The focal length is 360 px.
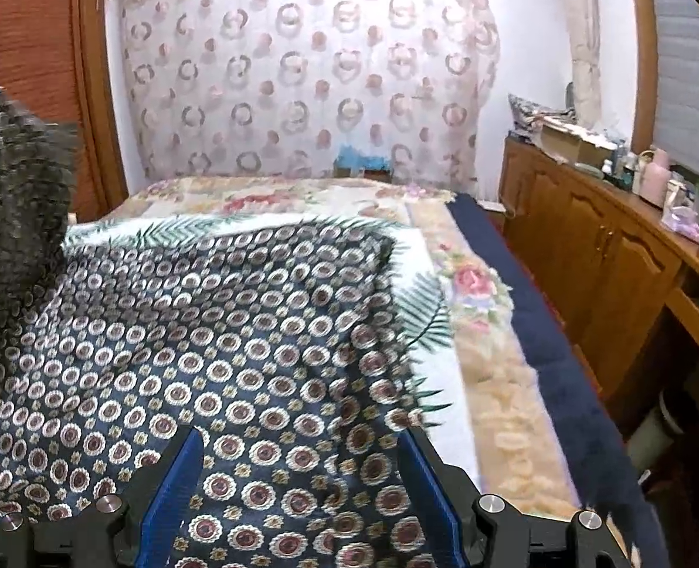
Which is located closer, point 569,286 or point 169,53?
point 569,286

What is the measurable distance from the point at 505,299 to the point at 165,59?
2.284 metres

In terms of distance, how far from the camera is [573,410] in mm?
581

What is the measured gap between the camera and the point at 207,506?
0.475ft

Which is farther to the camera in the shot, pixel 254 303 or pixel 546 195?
pixel 546 195

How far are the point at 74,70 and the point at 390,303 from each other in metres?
1.516

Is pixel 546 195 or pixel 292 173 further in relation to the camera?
pixel 292 173

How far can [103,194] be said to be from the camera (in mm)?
1244

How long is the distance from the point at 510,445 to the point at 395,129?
195.4 cm

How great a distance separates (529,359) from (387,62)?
186.3cm

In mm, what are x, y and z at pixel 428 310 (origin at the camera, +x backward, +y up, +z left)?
(-316, -23, -70)

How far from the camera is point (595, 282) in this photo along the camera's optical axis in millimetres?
1200

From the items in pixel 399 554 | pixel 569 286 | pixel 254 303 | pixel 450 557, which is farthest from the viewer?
pixel 569 286

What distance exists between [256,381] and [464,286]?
2.612ft

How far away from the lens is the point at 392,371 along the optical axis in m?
0.219

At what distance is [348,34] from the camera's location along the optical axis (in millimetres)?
1753

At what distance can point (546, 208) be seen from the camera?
63.28 inches

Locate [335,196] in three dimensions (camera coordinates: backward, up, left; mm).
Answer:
(-1460, 361, 53)

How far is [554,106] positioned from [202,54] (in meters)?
2.228

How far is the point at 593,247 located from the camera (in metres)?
1.213

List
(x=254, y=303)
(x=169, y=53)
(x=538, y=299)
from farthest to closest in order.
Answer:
(x=169, y=53)
(x=538, y=299)
(x=254, y=303)

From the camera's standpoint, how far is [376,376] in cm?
21.4

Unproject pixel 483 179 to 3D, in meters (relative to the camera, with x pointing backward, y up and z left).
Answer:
(-2.218, 0.710, -0.895)
